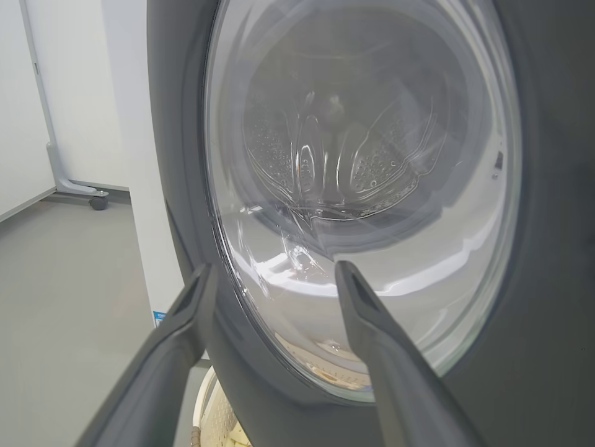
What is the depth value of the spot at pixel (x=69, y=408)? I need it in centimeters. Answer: Around 46.6 centimeters.
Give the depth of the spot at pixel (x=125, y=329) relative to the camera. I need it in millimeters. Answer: It's roughly 634 millimeters from the lens.
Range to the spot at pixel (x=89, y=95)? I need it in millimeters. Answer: Close to 982 millimeters.
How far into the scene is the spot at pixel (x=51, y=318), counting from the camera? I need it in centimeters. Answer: Somewhere near 62.9 centimeters.
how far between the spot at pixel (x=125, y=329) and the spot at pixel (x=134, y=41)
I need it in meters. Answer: Around 0.573 meters, point to point.
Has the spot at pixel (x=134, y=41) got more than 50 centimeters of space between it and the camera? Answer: No.
